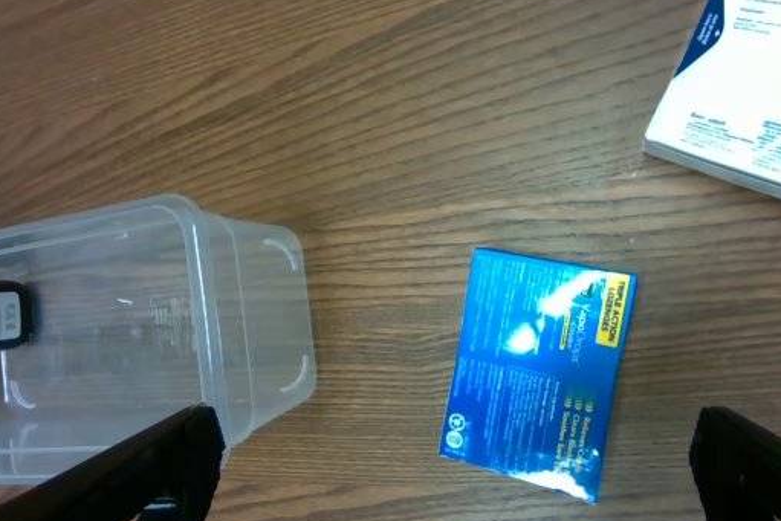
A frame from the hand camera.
1. What's the distance to the white box seen at (768, 109) from the camera position? Tell me briefly.
Close to 20.6 cm.
2. Along the gripper frame's vertical axis, how far is the white box seen at (768, 109) from where the gripper points? Tell me briefly.
Jog 4.1 cm up.
3. The blue box seen at (547, 307) — how far ahead of the fingertips along the approach axis? Tell me briefly.
13.8 cm in the pointing direction.
